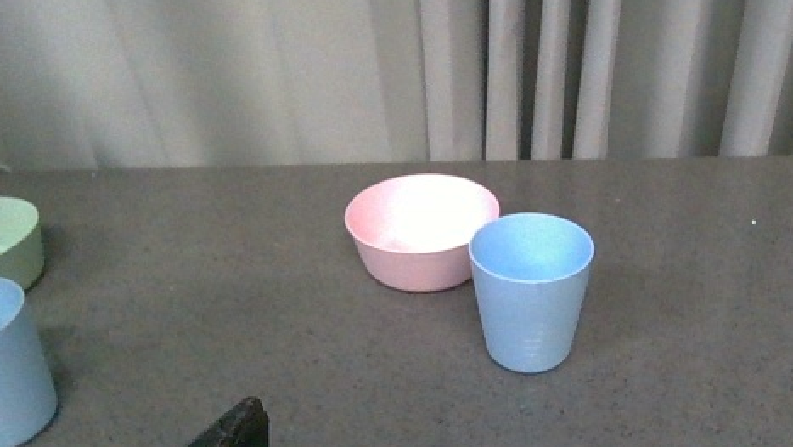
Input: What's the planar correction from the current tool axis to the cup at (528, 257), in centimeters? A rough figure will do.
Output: right: 2 cm / down: 16 cm
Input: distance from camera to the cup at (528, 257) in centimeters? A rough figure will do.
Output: 46 cm
